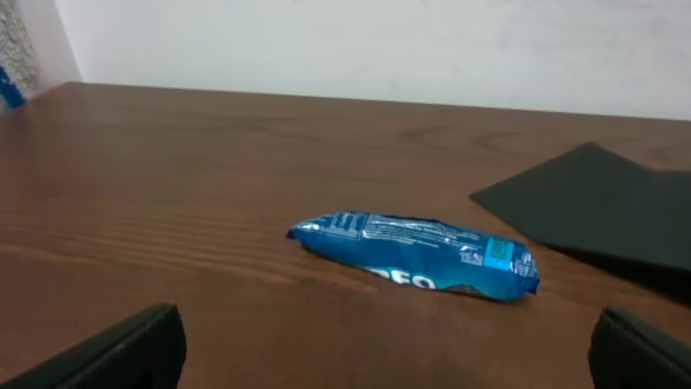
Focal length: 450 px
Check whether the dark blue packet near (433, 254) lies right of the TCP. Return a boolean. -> true
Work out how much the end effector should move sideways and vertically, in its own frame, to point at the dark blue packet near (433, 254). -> 35 mm to the right; 117 mm down
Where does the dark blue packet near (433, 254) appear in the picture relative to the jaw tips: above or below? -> above
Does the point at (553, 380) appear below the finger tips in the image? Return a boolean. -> true
